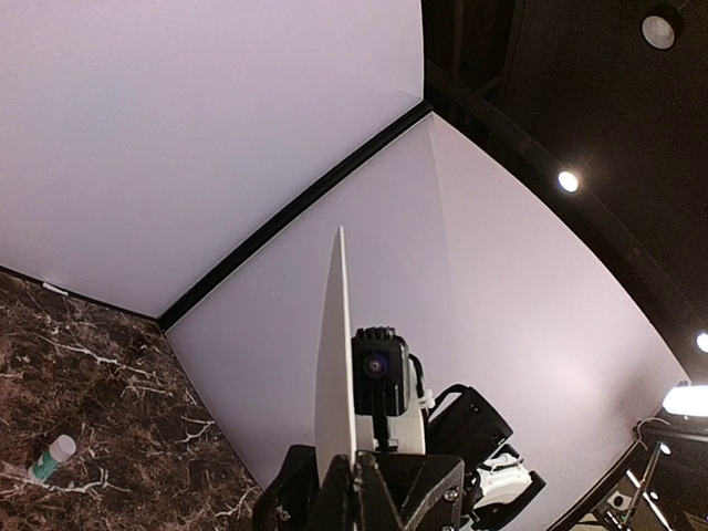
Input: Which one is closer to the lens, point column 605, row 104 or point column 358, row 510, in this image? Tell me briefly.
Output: Point column 358, row 510 is closer to the camera.
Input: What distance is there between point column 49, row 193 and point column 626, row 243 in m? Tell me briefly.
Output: Looks like 2.90 m.
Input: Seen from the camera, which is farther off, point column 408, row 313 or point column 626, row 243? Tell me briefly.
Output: Point column 626, row 243.
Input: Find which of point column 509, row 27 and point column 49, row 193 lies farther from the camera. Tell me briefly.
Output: Point column 509, row 27 is farther.
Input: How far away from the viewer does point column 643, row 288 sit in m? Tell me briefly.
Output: Approximately 2.08 m.
